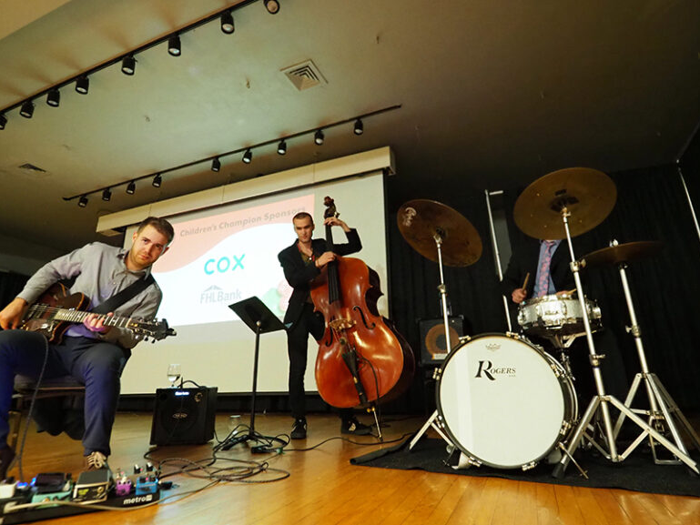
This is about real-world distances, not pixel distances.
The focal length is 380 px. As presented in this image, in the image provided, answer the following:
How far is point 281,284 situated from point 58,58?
9.15 ft

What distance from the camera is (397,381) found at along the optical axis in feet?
7.17

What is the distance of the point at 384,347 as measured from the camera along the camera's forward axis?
88.5 inches

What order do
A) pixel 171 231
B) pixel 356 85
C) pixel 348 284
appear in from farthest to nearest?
pixel 356 85 > pixel 348 284 > pixel 171 231

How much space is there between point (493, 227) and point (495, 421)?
12.0ft

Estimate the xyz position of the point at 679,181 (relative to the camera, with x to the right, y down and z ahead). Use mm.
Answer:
(3730, -916, 4285)

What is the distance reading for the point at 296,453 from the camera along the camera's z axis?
216 cm

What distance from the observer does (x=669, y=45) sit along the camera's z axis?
9.98ft

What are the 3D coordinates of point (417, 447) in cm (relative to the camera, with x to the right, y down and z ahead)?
(38, 104, 216)

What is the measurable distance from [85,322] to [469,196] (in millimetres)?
4793

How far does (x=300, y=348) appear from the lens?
275 cm

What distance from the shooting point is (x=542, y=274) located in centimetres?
269

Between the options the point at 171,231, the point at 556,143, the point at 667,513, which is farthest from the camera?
the point at 556,143

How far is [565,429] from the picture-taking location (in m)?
1.45

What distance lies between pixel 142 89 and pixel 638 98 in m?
4.67

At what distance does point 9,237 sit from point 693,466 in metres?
9.75

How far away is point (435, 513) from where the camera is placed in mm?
1163

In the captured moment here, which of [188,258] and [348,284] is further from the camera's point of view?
[188,258]

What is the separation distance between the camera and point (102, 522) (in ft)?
3.71

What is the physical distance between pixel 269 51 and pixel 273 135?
3.85 ft

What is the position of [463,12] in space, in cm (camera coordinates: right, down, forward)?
(84, -184, 281)

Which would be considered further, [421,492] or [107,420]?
[107,420]
